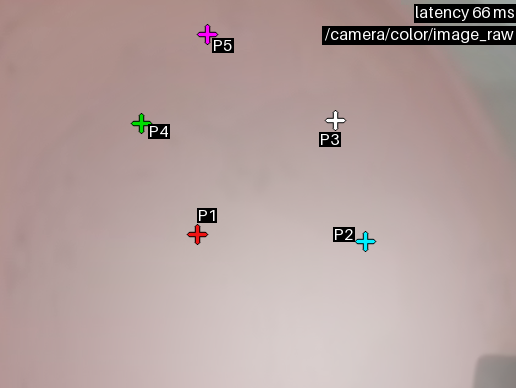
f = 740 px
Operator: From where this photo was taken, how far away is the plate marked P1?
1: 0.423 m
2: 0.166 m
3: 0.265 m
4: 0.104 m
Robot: 2
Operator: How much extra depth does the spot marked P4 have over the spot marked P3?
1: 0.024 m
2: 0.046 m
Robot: 1
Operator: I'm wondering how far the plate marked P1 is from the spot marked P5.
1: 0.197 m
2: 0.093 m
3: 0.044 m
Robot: 3
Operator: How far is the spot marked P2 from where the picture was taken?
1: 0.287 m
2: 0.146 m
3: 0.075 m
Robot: 2
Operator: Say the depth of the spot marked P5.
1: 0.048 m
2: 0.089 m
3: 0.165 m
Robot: 3
